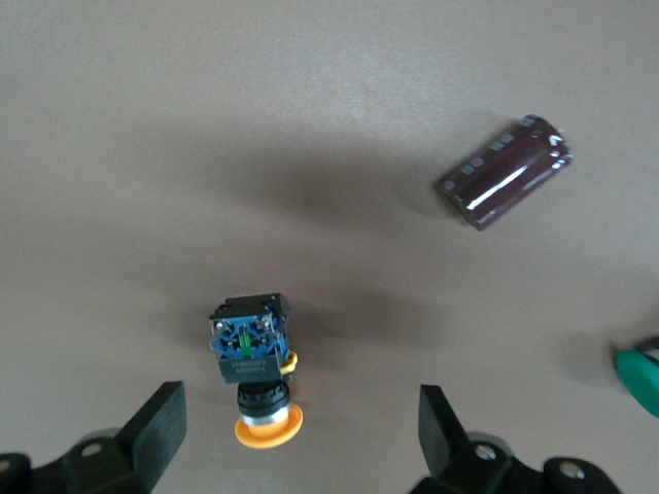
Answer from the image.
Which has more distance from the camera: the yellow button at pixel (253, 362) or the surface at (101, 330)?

Between the surface at (101, 330) and the yellow button at pixel (253, 362), the object deeper in the scene is the surface at (101, 330).

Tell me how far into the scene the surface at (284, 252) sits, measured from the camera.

The distance between the lens and the surface at (284, 252) is 21.9 centimetres.

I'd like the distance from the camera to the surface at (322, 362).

The surface at (322, 362) has a depth from the camera of 23.7 centimetres.

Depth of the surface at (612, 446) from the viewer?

The surface at (612, 446) appears at a camera distance of 24.2 centimetres.

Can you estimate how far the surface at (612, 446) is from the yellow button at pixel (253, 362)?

The 3D distance between the yellow button at pixel (253, 362) and the surface at (612, 446) comes to 22.4 centimetres.

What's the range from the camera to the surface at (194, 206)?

The depth at the surface at (194, 206) is 21.4 centimetres.

